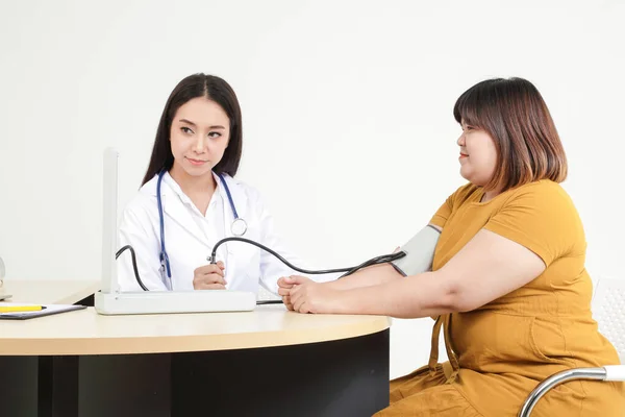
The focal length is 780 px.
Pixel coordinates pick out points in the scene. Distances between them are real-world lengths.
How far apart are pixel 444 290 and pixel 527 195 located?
0.27 meters

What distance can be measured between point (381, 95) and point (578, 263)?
2.42 meters

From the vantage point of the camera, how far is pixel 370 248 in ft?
12.9

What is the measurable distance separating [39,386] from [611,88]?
343cm

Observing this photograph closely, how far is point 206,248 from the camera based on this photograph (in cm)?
232

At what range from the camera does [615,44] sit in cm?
394

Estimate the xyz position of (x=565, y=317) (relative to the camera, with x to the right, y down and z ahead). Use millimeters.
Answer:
(526, 227, 1614)

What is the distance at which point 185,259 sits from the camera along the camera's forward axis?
2.28 m

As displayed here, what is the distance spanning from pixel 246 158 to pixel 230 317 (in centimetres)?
234

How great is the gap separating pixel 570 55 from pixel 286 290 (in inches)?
107

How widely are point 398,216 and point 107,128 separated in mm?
1518

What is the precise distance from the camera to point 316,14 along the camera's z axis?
154 inches

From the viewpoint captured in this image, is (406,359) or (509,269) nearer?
(509,269)

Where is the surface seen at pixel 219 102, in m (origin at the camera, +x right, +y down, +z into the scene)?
(-0.29, -0.33, 2.40)

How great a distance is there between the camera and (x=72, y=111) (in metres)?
3.86

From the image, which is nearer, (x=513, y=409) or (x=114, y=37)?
(x=513, y=409)

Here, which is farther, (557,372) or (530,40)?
(530,40)

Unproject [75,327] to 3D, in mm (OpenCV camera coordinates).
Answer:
(-427, 215, 1397)

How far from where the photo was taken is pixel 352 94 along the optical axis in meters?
3.94

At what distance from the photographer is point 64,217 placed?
12.7 ft

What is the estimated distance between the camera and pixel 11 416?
6.30 ft
